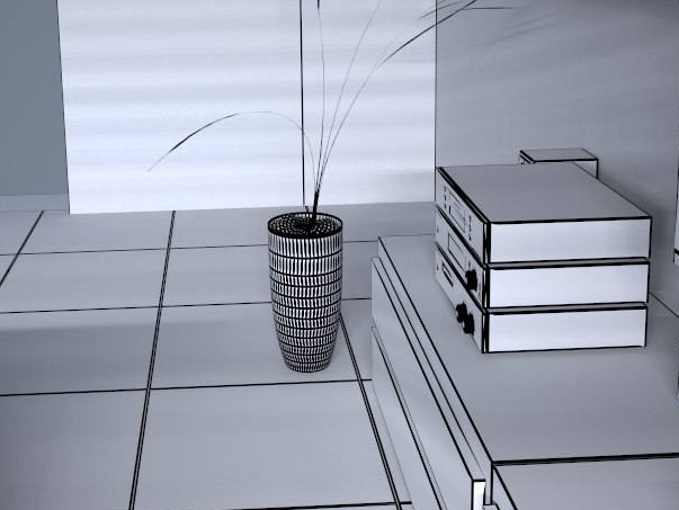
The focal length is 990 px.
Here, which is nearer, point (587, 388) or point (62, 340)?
point (587, 388)

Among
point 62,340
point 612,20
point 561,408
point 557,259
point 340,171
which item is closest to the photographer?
point 561,408

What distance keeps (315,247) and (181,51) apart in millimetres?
1812

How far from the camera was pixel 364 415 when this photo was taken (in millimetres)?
2758

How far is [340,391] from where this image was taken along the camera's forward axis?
114 inches

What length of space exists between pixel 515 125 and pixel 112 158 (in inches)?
75.8

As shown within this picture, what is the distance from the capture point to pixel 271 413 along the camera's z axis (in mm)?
2763

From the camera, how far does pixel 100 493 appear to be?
2.40 meters

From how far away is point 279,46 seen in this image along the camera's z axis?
431cm

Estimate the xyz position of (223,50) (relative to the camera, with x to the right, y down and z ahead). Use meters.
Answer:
(-0.51, -0.90, 4.28)

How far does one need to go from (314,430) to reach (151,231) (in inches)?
70.4

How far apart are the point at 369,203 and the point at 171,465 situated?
2.28 metres

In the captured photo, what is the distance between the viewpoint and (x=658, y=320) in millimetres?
2222

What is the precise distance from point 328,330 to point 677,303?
1019mm

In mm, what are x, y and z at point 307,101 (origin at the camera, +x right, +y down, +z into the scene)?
(-138, -681, 4411)

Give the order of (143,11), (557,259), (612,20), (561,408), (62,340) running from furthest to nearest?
(143,11) > (62,340) > (612,20) > (557,259) > (561,408)

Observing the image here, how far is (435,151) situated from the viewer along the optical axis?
4.56m

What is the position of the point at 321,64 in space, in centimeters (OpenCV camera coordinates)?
(-8, -84, 436)

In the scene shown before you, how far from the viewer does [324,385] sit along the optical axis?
2.92 meters

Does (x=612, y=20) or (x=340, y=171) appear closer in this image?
(x=612, y=20)

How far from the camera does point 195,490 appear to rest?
7.94 feet

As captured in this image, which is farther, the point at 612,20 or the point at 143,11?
the point at 143,11

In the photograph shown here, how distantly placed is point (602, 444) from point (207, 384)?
1426mm
